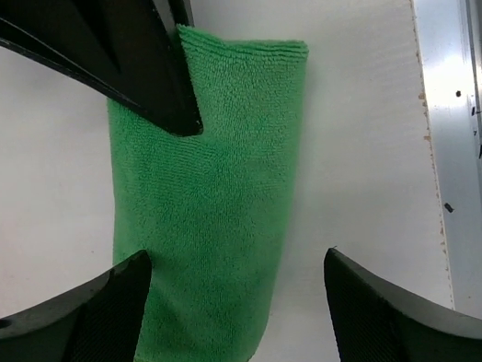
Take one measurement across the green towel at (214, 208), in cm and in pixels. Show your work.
Actual span ~ 7.6 cm
Edge pixels: (115, 198), (287, 217)
Span in pixels = sqrt((287 - 115)**2 + (217 - 198)**2) = 173 px
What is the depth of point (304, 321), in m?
0.21
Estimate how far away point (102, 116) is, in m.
0.23
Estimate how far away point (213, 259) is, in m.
0.15
